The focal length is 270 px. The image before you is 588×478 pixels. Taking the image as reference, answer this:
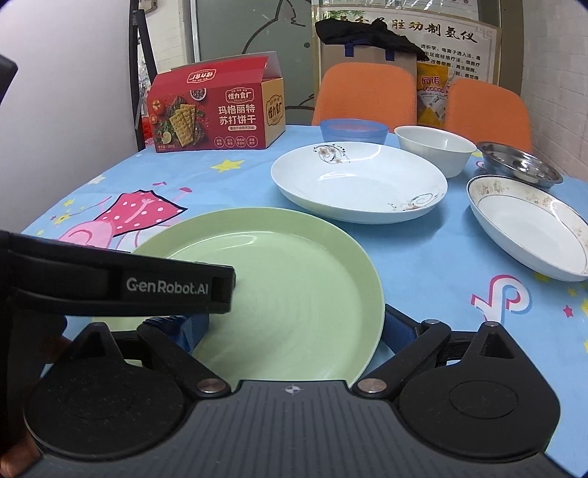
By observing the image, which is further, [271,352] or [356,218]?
[356,218]

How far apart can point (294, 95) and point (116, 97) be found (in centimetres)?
107.6

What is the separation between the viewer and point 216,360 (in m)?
0.12

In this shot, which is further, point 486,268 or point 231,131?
point 231,131

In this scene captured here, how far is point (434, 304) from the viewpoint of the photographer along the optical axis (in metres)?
0.16

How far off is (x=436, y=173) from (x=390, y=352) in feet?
0.70

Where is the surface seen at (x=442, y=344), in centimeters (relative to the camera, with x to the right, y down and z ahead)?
(4.9, 3.5, 7.6)

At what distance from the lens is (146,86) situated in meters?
0.56

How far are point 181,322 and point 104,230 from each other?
0.727 feet

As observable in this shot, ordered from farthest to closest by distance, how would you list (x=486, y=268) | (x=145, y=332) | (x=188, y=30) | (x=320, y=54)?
(x=188, y=30), (x=320, y=54), (x=486, y=268), (x=145, y=332)

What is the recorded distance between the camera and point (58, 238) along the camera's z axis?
0.24 meters

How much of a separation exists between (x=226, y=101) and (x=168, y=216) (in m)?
0.23

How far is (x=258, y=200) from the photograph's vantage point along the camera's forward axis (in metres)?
0.28

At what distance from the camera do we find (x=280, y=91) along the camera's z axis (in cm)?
44.8

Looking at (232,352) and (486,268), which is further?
(486,268)

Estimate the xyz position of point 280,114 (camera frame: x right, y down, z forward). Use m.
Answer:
(-0.025, -0.229, 0.468)

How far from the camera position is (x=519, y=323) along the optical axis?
0.442 ft

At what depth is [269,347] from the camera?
12.8 centimetres

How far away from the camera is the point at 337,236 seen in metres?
0.16

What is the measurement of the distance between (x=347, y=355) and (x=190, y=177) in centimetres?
31.1

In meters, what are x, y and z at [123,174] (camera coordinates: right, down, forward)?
(-0.287, -0.109, 0.389)

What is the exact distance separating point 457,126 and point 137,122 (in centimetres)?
101.0

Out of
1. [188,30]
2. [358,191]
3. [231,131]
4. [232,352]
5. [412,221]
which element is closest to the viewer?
[232,352]
